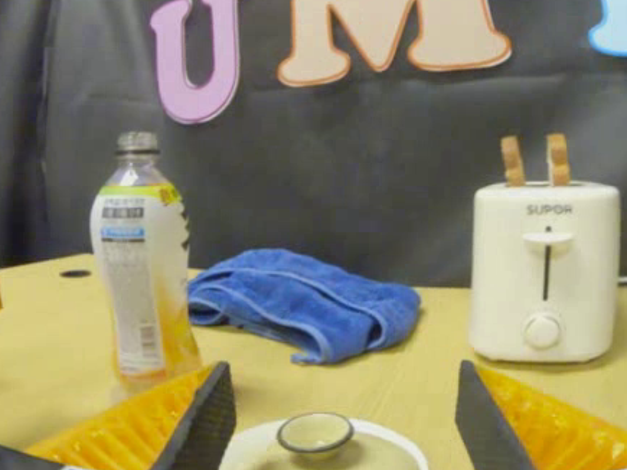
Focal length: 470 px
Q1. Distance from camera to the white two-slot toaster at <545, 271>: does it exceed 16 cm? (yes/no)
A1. Yes

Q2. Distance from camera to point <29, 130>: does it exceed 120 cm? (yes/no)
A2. No

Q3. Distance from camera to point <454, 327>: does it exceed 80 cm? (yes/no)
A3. No

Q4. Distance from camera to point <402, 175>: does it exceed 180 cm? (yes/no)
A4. No

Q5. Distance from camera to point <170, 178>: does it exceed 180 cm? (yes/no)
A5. No

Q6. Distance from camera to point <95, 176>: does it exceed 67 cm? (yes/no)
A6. Yes

